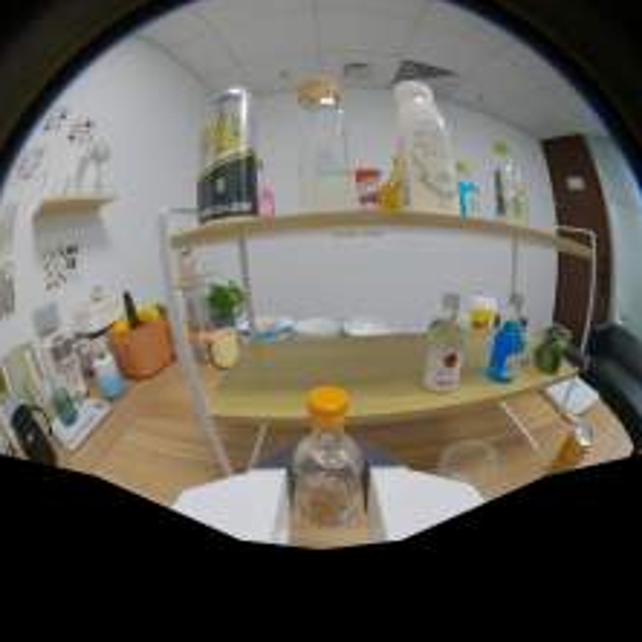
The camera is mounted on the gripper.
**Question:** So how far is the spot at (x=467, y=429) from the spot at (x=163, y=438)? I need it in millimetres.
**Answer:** That's roughly 555 mm.

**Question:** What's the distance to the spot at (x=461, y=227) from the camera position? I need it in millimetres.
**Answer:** About 161 mm.

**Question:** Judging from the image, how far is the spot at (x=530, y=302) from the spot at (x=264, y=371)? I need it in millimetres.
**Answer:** Just about 2863 mm.

